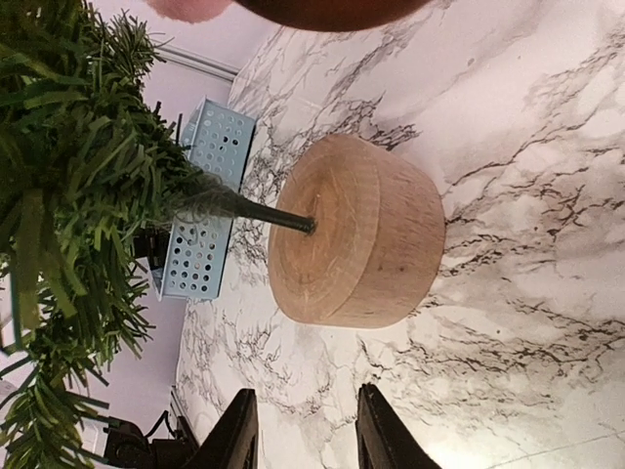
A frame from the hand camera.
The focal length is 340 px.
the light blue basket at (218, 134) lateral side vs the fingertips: left
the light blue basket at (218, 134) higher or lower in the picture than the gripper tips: higher
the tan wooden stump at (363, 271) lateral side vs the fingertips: right
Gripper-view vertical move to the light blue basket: up
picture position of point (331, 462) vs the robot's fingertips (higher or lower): lower
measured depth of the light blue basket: 0.442 m
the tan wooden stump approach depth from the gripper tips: 0.059 m
